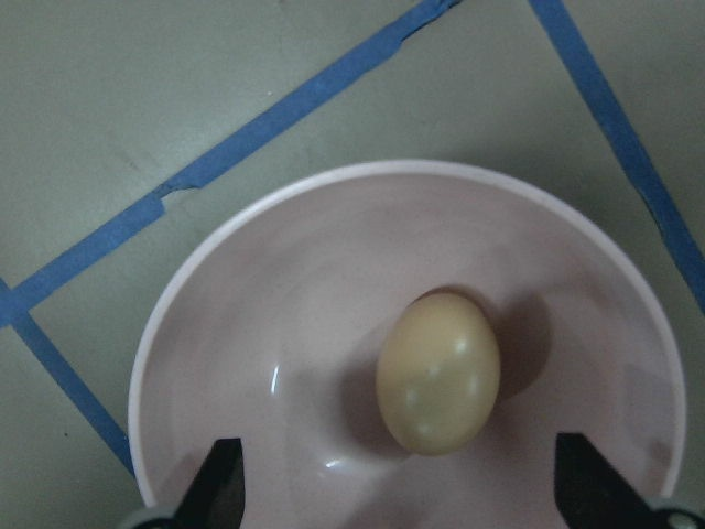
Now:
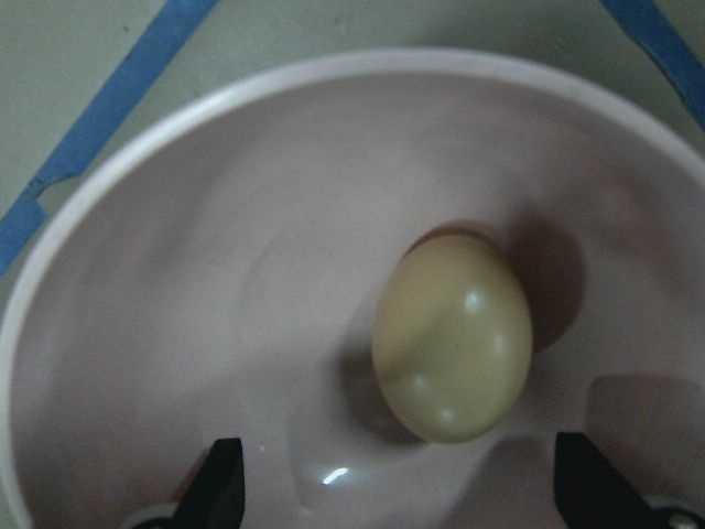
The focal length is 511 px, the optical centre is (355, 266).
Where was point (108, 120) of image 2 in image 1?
[236, 154]
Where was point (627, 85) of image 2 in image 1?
[623, 216]
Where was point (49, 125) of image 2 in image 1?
[190, 146]
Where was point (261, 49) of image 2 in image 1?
[364, 130]
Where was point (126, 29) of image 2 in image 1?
[270, 93]
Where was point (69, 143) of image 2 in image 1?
[201, 163]
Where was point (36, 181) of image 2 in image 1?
[167, 185]
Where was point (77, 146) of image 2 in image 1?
[206, 166]
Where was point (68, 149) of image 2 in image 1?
[199, 167]
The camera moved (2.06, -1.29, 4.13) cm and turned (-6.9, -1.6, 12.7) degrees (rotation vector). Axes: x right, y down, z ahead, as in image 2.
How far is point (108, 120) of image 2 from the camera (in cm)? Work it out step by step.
Same point in image 1: (236, 154)
Lens distortion: small
With the camera's turn undone = (236, 154) rotated by (6.9, 1.6, -12.7) degrees = (218, 117)
Shift in x = 218 - 108 = 110 px
Pixels from centre = 218 - 355 = -137 px
Depth = (focal length * move right - pixels from centre * move ahead) / shift = (511 * 2.06 - (-137) * 4.13) / 110 = (1052.66 - (-565.81)) / 110 = 1618.47 / 110 = 14.7 cm
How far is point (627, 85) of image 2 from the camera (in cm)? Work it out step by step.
Same point in image 1: (623, 216)
Lens distortion: small
With the camera's turn undone = (623, 216) rotated by (6.9, 1.6, -12.7) degrees = (623, 90)
Shift in y = 90 - 85 = 5 px, too small to triangulate
Estimated depth ~ 14.4 cm
